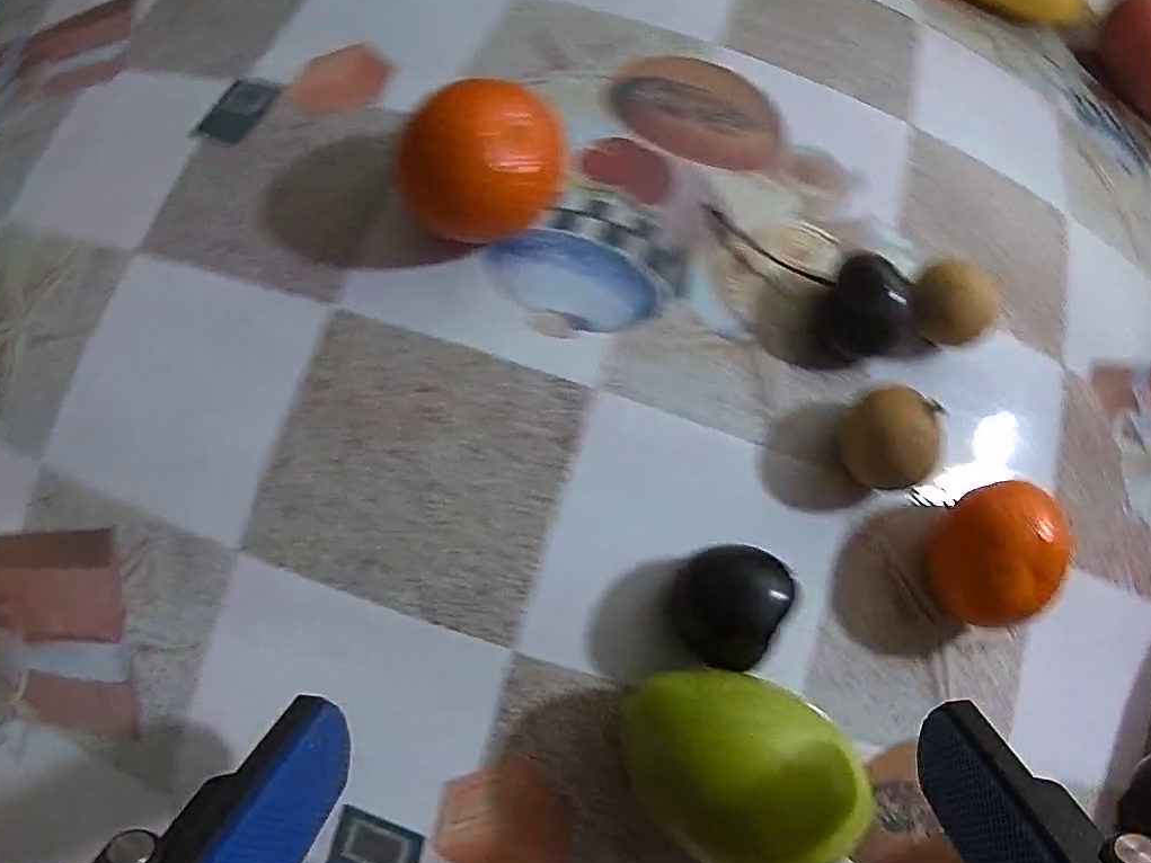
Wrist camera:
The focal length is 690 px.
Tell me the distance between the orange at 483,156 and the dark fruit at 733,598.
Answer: 10.6 centimetres
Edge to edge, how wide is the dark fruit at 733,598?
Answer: 2.3 centimetres
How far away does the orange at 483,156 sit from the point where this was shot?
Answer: 13.1 centimetres
